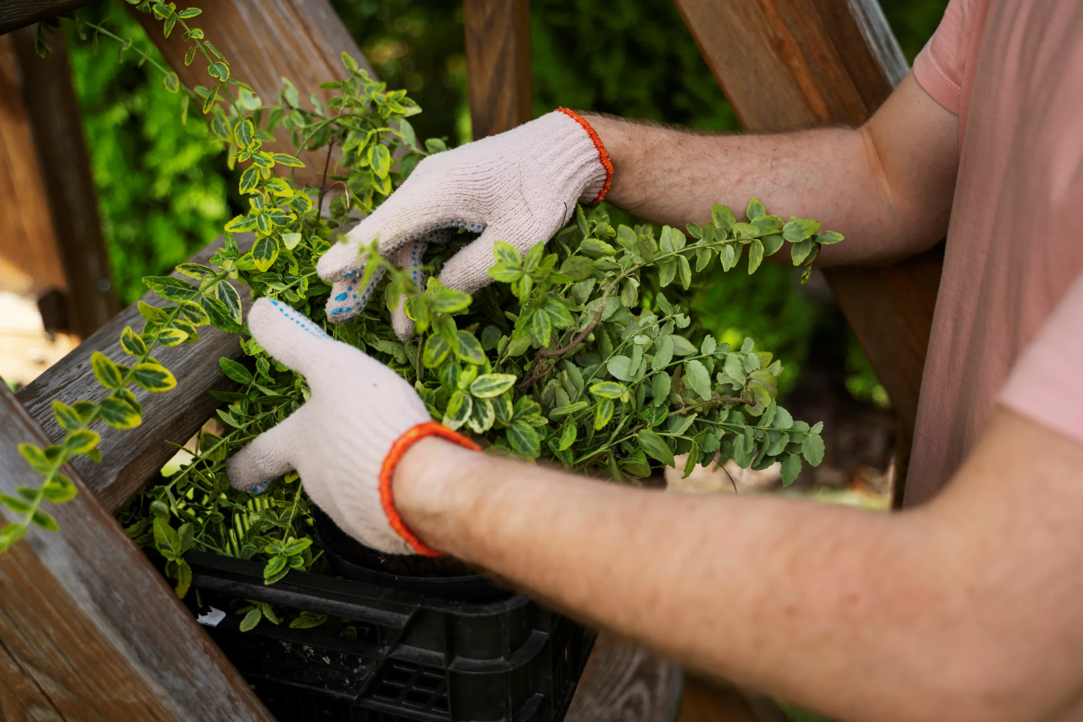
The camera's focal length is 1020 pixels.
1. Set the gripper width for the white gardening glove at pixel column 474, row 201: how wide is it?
The white gardening glove at pixel column 474, row 201: about 9.1 cm.
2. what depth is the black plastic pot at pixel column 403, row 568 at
Close to 62.6 cm.
